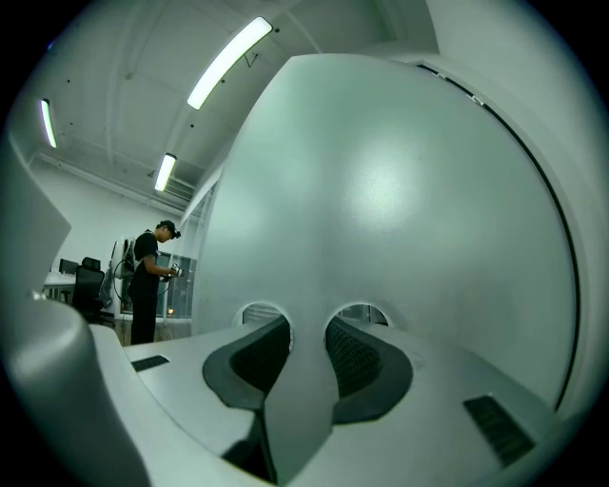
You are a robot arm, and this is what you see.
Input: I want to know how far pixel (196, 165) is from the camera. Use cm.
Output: 267.4 cm
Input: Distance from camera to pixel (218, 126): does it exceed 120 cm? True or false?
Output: true
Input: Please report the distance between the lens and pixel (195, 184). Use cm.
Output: 318.8 cm
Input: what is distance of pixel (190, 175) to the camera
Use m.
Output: 2.925 m
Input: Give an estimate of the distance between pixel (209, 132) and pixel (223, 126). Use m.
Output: 0.326 m
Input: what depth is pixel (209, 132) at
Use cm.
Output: 202.3 cm
